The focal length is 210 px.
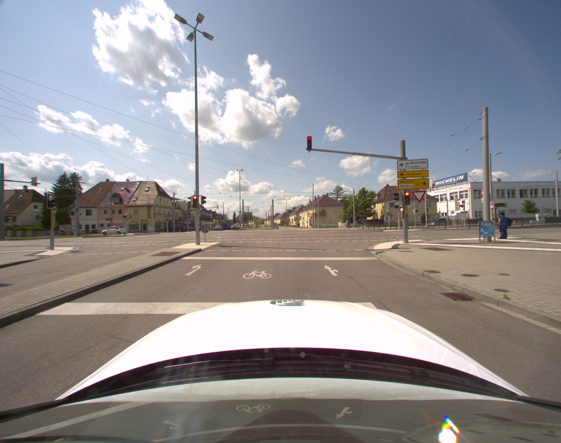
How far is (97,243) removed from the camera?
17.1 metres

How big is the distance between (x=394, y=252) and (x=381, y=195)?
46609 millimetres

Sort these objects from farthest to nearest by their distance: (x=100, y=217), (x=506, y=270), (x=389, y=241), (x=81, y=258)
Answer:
(x=100, y=217) > (x=389, y=241) > (x=81, y=258) > (x=506, y=270)

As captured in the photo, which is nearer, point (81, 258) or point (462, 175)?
point (81, 258)

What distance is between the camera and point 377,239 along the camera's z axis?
627 inches

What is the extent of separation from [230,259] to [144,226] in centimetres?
5757

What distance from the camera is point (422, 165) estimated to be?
12613 mm

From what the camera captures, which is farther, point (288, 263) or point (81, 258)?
point (81, 258)

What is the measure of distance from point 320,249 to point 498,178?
7277 cm

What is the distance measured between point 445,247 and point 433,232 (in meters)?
12.1

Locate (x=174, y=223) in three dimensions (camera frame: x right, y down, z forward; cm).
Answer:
(-2521, 74, 4830)

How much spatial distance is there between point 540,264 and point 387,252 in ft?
14.3

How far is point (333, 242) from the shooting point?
14161 millimetres

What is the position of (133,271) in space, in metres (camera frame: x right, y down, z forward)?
(-4.36, 1.45, 6.07)

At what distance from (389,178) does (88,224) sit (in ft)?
203

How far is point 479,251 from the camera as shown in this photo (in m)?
8.90

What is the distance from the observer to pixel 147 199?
162 ft

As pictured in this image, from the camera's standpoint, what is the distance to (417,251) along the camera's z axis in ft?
30.9

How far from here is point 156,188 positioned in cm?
5213

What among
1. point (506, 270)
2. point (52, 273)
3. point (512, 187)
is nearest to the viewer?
point (506, 270)

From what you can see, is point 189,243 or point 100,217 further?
point 100,217

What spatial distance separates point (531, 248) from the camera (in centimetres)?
900

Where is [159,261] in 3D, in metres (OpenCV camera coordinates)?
(-4.40, 1.44, 7.39)
